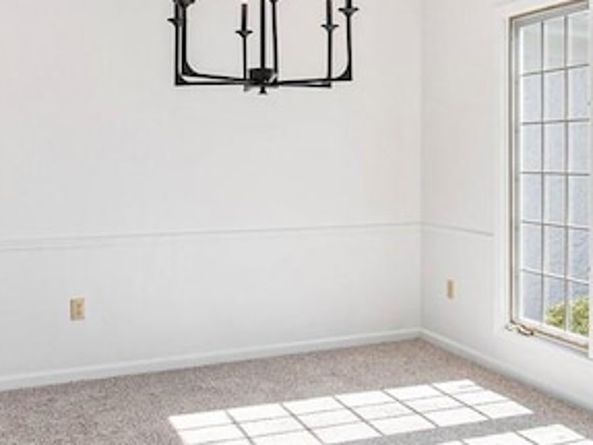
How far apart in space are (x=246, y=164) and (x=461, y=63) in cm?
153

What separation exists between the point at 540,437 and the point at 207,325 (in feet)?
7.00

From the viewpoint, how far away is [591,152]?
375 cm

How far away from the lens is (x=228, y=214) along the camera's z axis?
15.6 ft

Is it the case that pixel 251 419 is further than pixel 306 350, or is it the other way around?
pixel 306 350

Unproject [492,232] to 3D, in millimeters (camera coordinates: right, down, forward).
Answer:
(1199, 59, 4530)

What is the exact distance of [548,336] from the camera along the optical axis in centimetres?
417

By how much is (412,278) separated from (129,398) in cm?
213

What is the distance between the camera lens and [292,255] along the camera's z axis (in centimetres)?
497

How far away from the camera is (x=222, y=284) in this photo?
4.79 m

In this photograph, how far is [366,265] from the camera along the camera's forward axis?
519cm

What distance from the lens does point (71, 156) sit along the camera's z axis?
438 centimetres

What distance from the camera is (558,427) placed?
3.59 m

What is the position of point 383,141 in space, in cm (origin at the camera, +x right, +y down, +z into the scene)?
(61, -56, 517)

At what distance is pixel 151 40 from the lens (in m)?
4.48

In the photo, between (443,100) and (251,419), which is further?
(443,100)

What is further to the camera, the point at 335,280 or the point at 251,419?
the point at 335,280

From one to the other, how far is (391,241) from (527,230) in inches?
43.7

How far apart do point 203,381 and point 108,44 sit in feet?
6.62

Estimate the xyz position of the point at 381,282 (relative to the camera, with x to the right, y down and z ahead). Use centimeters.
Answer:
(59, 41, 524)

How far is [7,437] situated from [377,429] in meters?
1.70
